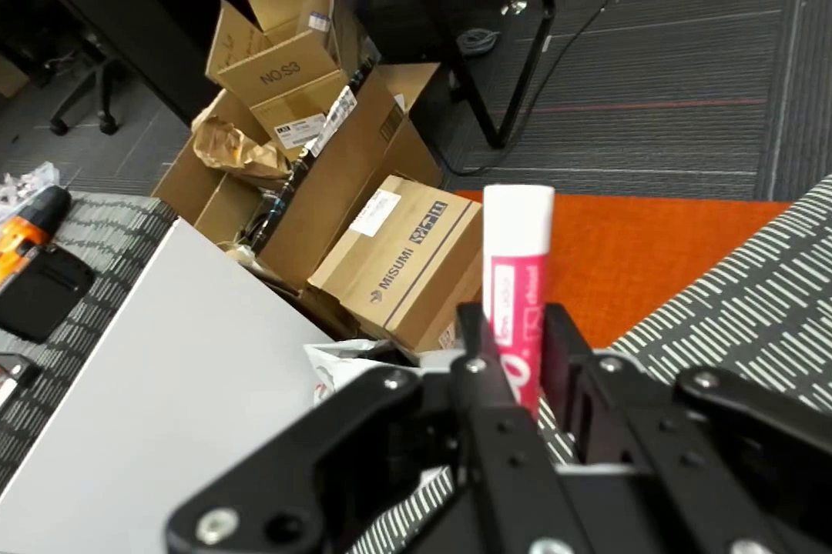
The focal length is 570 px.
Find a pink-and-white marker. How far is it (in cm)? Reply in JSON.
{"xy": [515, 202], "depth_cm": 14.6}
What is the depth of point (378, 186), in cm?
114.9
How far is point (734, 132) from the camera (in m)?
1.061
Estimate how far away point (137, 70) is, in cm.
155.1
